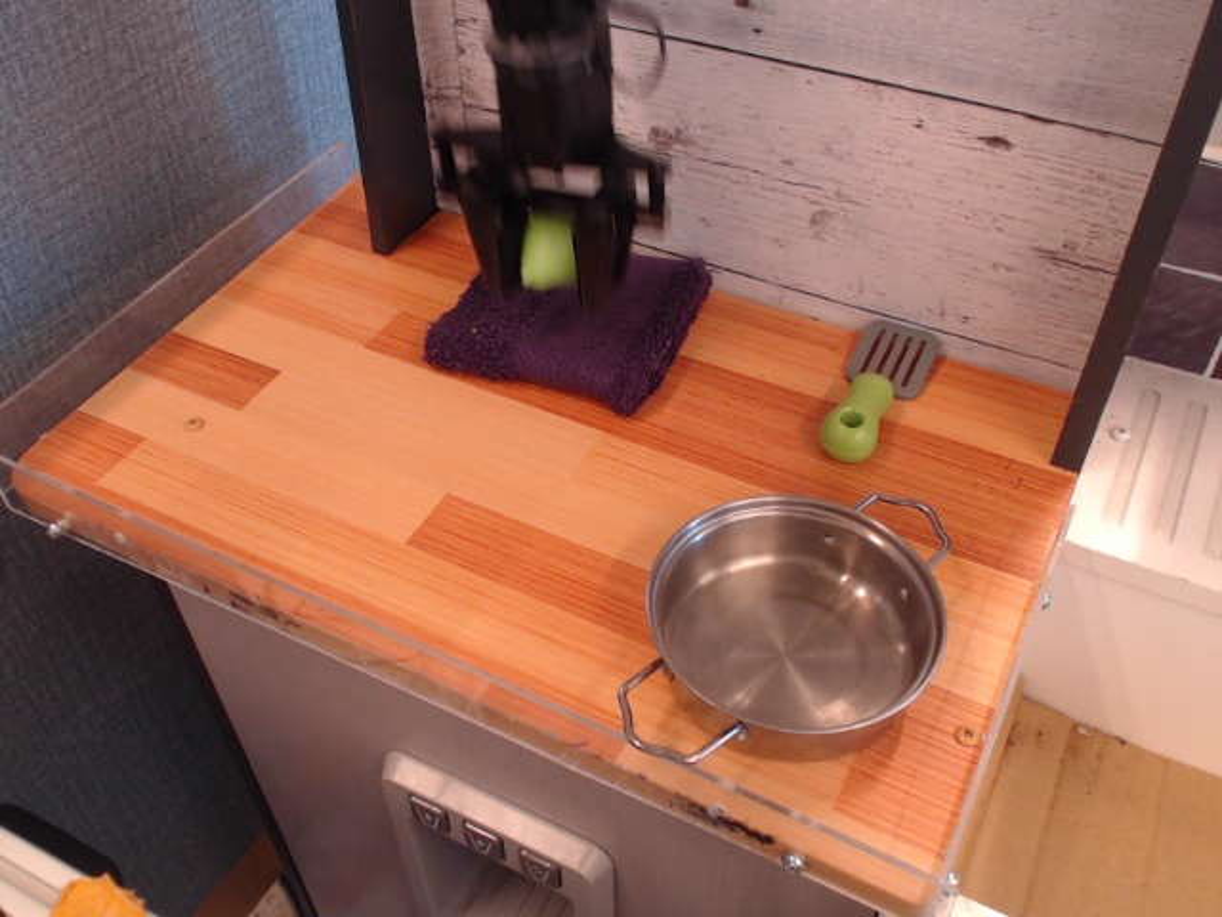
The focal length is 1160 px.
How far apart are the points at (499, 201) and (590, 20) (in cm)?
7.8
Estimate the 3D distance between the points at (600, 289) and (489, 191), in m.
0.059
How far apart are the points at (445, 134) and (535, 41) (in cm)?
6.8
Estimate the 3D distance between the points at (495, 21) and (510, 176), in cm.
7.4
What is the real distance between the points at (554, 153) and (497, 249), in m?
0.055
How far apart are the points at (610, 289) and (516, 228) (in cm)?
5.3
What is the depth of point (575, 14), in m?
0.420
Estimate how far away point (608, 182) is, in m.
0.457
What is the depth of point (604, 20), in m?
0.443
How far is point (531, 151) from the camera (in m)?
0.446
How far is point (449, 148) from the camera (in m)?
0.472
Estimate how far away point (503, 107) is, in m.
0.439
